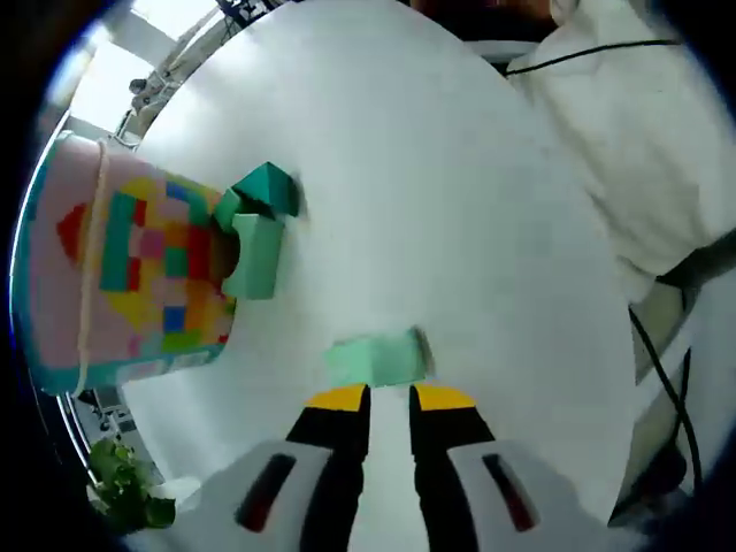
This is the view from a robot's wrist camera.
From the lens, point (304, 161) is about 17.2 cm away.
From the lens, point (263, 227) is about 14.9 cm away.
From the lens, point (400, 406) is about 14.6 cm away.
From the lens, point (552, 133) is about 12.6 cm away.
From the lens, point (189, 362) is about 15.4 cm away.
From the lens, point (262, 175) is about 14.5 cm away.
